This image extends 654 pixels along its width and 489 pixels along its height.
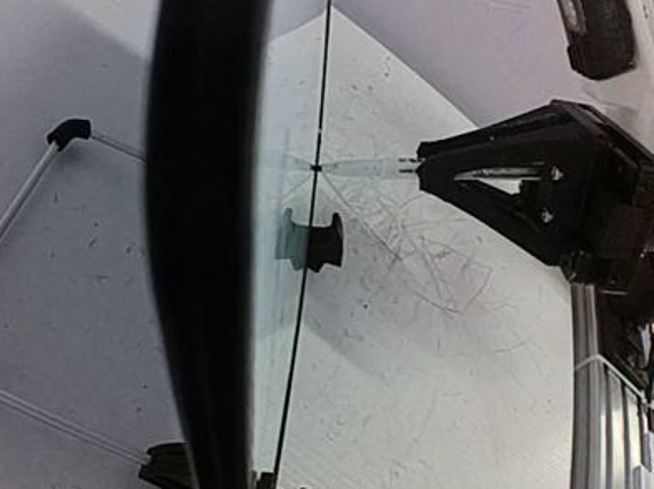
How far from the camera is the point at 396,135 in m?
0.515

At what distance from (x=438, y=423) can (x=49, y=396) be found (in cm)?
22.0

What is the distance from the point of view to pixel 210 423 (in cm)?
5.9

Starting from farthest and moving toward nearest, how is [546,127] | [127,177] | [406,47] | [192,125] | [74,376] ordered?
[406,47], [127,177], [546,127], [74,376], [192,125]

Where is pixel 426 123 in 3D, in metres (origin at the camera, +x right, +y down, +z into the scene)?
(0.105, -0.123, 0.574)

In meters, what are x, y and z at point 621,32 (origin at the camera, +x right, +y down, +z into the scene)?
(0.137, -0.093, 0.223)

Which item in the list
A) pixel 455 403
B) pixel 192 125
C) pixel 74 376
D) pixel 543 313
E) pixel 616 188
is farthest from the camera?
pixel 543 313

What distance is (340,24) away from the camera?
2.028 feet

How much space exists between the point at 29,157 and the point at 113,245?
0.065 metres

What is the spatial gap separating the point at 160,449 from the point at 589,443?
1.127ft

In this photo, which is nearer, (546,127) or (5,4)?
(546,127)

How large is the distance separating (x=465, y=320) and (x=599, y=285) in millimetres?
164

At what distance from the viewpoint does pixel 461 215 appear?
0.498 metres

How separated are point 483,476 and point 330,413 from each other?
11.6 centimetres

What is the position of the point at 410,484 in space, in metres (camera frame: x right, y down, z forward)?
(0.047, 0.127, 0.282)

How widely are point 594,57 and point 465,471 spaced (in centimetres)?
23.4

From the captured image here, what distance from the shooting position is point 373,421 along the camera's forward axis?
0.293m

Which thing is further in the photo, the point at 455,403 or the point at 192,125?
the point at 455,403

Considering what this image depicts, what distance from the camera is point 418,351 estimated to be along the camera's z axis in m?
0.350

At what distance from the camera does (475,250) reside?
1.555 ft

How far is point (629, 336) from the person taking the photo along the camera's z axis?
20.80 inches

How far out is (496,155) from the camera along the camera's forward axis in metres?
0.259
